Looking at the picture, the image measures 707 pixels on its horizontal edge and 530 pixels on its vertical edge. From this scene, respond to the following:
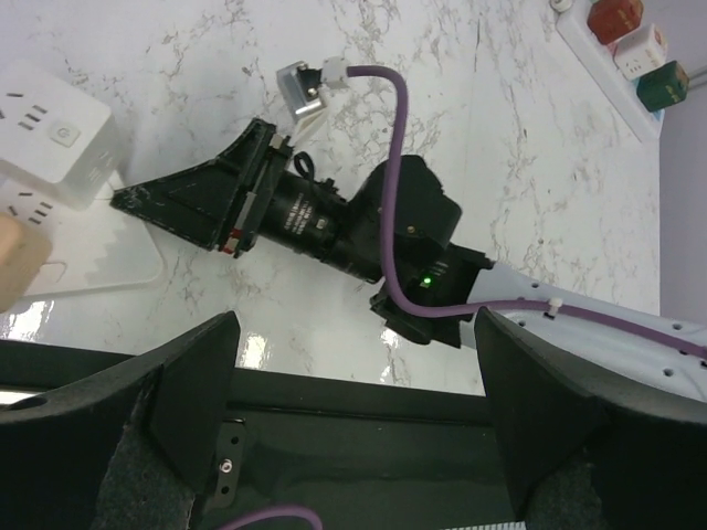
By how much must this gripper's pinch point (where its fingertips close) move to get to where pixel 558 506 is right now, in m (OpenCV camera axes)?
(0.042, 0.030, -0.062)

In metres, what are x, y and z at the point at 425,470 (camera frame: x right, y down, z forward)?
(0.074, 0.227, 0.480)

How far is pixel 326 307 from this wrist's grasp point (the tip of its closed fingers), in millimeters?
295

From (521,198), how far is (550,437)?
0.58 metres

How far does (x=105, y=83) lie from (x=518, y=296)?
14.73 inches

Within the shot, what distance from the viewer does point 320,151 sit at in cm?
45.6

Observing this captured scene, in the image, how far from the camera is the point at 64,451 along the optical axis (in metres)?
0.06

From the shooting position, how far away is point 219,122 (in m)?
0.40

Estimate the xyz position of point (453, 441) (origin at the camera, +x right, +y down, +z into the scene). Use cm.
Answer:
(11.0, 20.4, 50.6)

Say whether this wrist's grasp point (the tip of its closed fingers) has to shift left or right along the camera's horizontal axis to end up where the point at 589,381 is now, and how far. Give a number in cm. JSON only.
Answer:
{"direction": "right", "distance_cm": 4.7}

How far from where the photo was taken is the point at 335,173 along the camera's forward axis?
46.3 centimetres

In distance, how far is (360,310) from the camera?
462 mm

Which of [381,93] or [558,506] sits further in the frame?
[381,93]

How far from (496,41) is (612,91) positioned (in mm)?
284

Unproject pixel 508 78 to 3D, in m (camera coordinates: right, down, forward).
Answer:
(0.219, -0.277, 0.633)

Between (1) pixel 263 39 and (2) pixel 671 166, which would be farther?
(2) pixel 671 166

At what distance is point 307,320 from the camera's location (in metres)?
0.43

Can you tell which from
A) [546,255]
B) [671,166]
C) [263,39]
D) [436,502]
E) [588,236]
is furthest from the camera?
[671,166]

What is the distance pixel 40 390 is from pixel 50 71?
24.6 centimetres

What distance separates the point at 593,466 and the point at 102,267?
0.36 metres

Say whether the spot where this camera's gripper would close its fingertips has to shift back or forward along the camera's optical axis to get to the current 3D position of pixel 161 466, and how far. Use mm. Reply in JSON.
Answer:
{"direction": "back", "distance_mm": 56}

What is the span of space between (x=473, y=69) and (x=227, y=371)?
587 mm

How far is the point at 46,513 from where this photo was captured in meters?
0.06

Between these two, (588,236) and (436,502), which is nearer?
(436,502)

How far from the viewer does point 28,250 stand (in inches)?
10.88

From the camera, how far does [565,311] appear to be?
30.3 cm

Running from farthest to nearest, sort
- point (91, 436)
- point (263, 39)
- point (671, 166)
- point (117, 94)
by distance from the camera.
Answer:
point (671, 166)
point (263, 39)
point (117, 94)
point (91, 436)
